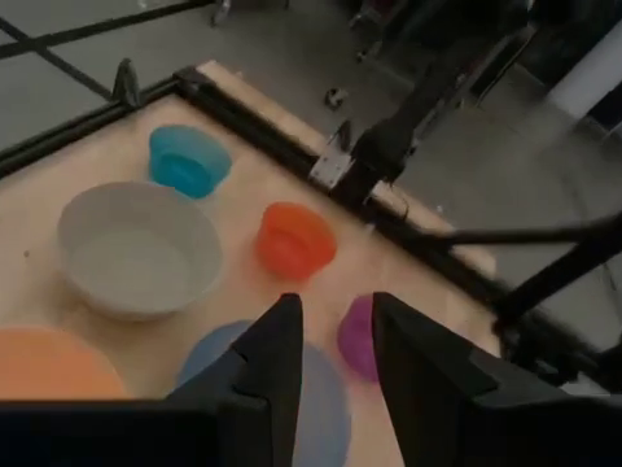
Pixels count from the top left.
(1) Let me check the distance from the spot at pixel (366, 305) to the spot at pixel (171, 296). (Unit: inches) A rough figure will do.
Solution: 11 in.
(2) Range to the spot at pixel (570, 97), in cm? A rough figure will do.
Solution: 470 cm.
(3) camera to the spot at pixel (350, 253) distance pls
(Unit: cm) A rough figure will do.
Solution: 70 cm.
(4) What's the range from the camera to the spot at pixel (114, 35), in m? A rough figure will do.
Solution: 2.13 m.
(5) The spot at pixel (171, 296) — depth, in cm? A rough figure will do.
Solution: 47 cm.
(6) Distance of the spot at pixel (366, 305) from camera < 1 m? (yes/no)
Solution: Yes.
